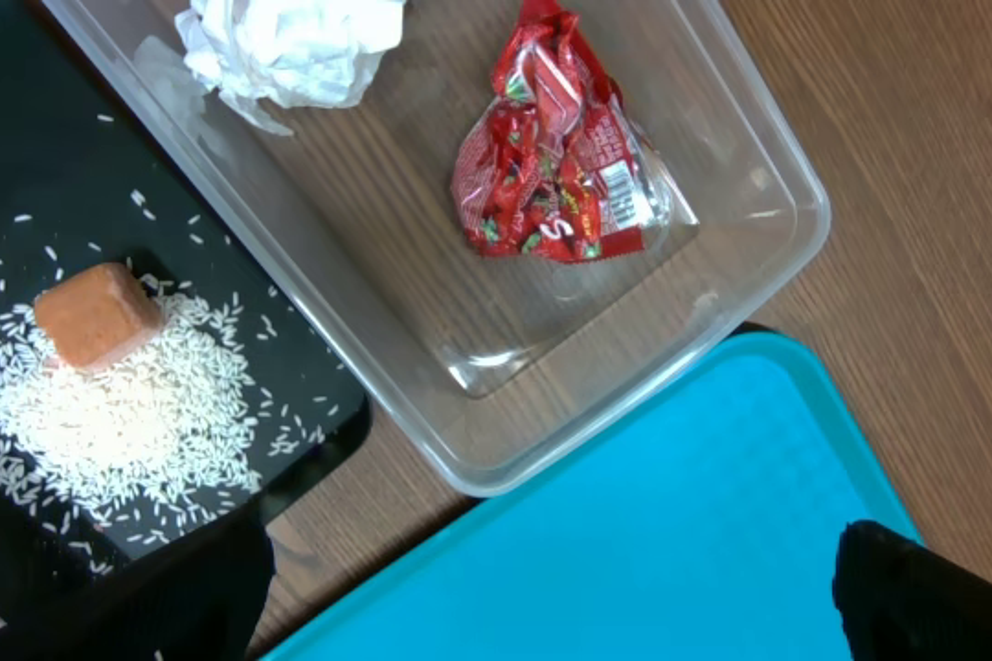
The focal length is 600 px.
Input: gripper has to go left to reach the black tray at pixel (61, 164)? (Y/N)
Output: Y
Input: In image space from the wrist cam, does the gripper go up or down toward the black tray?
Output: Move the hand up.
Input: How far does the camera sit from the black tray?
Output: The depth is 0.272 m.
